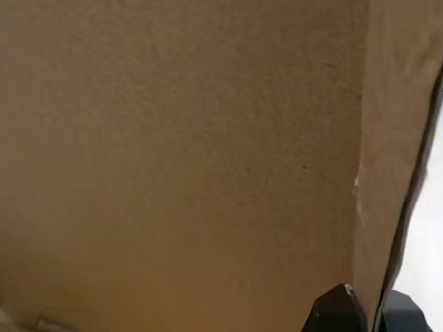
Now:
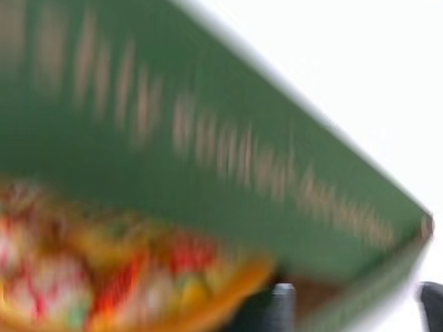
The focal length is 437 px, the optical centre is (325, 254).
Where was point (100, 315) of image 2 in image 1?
out of view
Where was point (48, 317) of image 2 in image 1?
out of view
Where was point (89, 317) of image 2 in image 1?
out of view
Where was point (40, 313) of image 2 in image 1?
out of view
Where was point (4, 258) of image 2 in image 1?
out of view
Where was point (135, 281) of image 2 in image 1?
out of view
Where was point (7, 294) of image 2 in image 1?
out of view
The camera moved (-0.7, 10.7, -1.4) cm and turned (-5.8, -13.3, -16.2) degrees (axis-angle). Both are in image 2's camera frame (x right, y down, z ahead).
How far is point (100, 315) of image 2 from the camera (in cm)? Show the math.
Match in image 1: out of view, so can't triangulate
Depth ≈ 18.1 cm
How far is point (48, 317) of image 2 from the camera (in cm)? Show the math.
Match in image 1: out of view, so can't triangulate
Depth ≈ 18.0 cm
